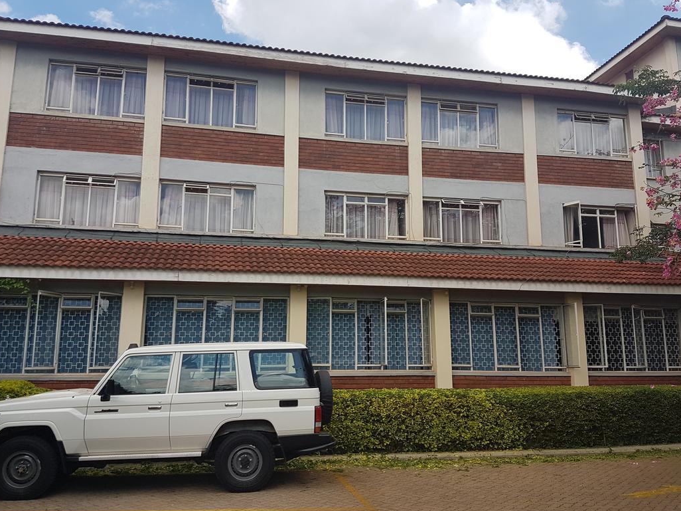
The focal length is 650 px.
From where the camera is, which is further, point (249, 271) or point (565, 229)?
point (565, 229)

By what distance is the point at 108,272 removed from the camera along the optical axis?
12867 millimetres

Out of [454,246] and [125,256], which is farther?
[454,246]

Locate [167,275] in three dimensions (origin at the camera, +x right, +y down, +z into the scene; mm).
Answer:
(-3459, 396, 13146)

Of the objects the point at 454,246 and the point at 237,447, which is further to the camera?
the point at 454,246

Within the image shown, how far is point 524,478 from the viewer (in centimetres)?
985

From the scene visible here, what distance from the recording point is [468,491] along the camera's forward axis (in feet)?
29.5

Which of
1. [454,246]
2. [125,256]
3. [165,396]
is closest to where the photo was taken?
[165,396]

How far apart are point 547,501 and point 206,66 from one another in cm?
1227

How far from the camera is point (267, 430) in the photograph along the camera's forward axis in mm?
8755

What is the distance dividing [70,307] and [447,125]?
10.2m

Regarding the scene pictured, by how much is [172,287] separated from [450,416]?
21.3 ft

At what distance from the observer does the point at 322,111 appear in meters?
16.3

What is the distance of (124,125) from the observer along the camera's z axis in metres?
15.2

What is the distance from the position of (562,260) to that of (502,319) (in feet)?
7.00

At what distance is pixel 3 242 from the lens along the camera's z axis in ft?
43.4

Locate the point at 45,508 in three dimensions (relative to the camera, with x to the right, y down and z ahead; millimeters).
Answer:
(-3506, 2995, 7888)

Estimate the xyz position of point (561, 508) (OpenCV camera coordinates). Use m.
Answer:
(2.71, 3.10, 8.07)

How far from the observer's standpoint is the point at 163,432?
855 cm

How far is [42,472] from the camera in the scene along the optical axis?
326 inches

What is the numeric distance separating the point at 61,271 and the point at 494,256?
9797mm

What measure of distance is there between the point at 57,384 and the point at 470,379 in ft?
29.2

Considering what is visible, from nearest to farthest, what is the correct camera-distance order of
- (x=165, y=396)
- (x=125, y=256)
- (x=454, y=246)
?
(x=165, y=396)
(x=125, y=256)
(x=454, y=246)
